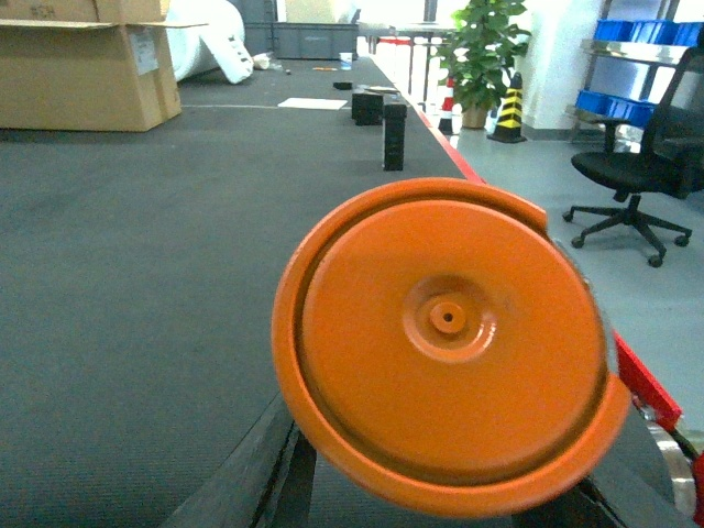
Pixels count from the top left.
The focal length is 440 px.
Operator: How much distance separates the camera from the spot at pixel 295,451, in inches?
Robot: 2.7 inches
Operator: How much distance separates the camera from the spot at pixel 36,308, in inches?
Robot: 19.0 inches
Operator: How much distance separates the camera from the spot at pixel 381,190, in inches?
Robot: 2.6 inches
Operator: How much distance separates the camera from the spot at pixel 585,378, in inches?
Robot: 2.6 inches
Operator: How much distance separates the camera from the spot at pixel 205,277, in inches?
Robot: 21.4 inches
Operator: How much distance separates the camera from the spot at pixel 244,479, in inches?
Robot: 2.5 inches
